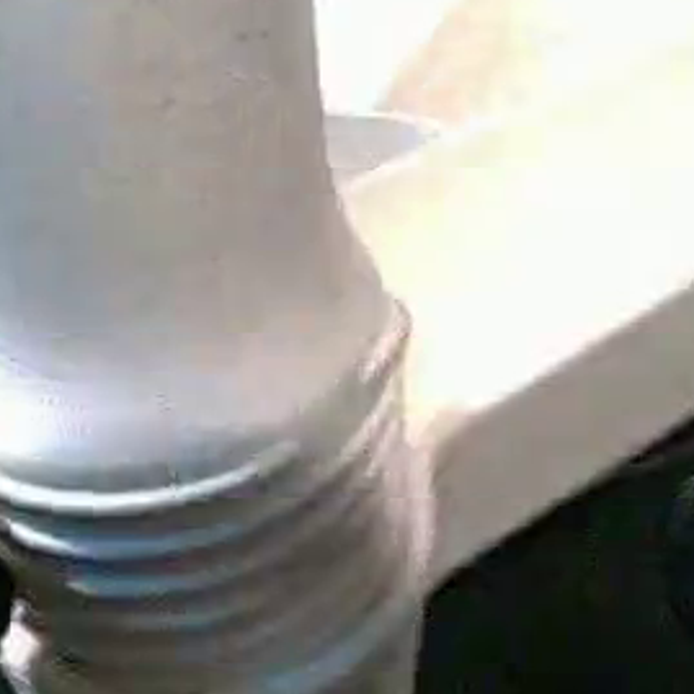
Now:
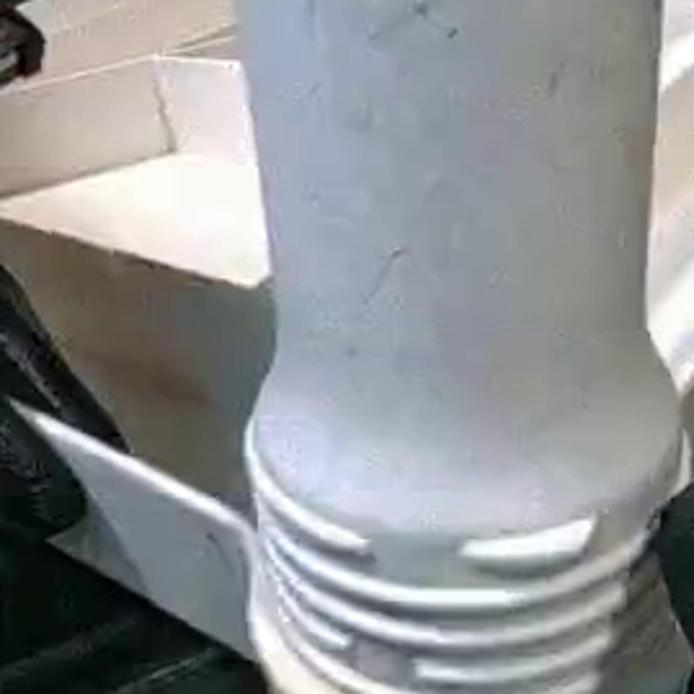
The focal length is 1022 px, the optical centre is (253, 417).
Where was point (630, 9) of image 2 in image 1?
moved
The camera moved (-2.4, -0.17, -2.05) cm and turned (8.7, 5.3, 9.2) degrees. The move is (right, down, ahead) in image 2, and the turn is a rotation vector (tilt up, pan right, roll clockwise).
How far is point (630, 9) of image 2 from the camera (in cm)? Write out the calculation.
Same point in image 1: it moved, so can't triangulate
Depth ≈ 8.0 cm
